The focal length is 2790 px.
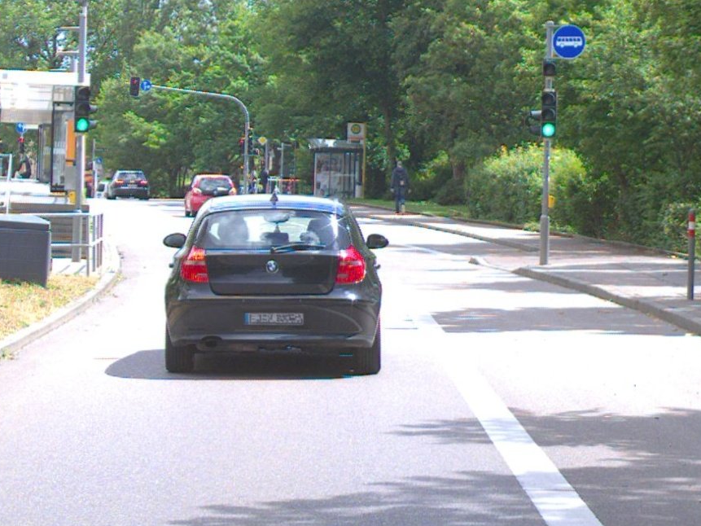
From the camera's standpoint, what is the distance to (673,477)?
14.8 metres

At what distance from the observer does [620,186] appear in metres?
68.8

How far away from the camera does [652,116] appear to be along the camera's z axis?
191ft

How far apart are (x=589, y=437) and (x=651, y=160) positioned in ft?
154

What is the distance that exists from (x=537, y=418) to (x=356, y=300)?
284cm

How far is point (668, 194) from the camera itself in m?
57.2

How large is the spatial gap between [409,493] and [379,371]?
7536 millimetres

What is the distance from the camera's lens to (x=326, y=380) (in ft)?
71.5

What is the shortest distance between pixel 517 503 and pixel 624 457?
2368mm

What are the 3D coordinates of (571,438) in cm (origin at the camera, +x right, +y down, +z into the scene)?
(133, 105, 1683)

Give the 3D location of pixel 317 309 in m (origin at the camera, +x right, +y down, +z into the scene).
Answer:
(-0.24, 0.35, 20.81)

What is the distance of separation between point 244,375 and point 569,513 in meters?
9.09

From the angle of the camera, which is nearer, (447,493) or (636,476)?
(447,493)

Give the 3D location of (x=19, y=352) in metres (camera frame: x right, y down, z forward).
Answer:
(-2.79, 0.75, 23.51)

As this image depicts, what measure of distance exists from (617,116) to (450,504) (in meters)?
45.5

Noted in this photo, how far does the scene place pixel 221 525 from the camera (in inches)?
490

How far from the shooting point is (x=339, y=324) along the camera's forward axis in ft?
68.5

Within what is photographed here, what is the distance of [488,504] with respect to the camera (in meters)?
13.4

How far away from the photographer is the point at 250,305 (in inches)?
818
